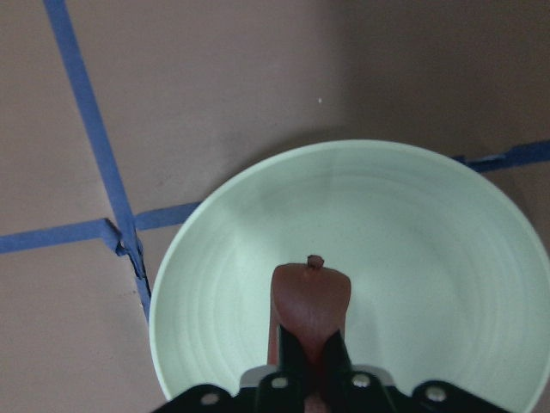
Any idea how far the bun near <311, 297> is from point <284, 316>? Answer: About 0.5 inches
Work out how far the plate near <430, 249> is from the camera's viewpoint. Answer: About 8.0 inches
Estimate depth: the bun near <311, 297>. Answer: About 5.8 inches
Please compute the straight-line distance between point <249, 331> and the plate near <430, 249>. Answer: About 4.2 inches
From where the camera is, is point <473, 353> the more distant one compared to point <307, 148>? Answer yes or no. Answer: Yes
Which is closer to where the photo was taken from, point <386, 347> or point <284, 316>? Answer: Point <284, 316>
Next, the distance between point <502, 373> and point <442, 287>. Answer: About 2.2 inches
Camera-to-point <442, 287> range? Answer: About 8.2 inches
